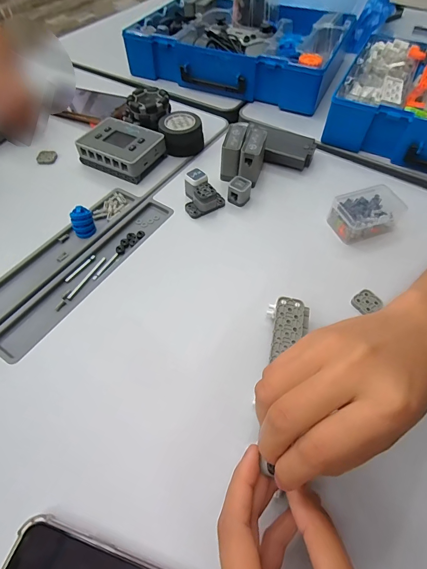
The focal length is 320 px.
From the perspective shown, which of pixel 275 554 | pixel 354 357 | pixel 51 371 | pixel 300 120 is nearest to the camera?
pixel 354 357

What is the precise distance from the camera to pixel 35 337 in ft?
1.029

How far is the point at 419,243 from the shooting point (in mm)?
379

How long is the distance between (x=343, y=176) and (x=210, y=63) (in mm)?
301

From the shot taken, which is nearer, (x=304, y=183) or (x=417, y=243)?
(x=417, y=243)

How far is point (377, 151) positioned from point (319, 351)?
422mm

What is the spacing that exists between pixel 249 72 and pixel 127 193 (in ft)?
0.976

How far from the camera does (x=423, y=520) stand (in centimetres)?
24.7

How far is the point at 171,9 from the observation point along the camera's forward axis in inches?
25.43

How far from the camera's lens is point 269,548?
0.639 ft

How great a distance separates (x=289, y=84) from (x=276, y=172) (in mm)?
173

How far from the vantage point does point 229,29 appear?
0.605 meters

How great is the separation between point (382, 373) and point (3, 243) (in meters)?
0.429

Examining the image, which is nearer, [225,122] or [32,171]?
[32,171]

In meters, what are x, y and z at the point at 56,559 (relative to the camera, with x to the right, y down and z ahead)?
(-0.102, 0.179, 0.209)

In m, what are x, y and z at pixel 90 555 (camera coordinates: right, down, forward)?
(-0.081, 0.179, 0.212)

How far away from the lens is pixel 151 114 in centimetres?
46.2

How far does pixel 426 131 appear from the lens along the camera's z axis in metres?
0.414

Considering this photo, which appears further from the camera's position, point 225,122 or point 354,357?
point 225,122

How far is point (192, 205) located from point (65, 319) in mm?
200

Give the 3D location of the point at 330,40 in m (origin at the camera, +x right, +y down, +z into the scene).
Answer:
(0.218, -0.454, 0.599)

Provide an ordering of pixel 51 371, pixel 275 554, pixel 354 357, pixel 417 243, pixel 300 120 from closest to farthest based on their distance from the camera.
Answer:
pixel 354 357, pixel 275 554, pixel 51 371, pixel 417 243, pixel 300 120

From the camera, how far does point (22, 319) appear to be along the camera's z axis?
0.324 m
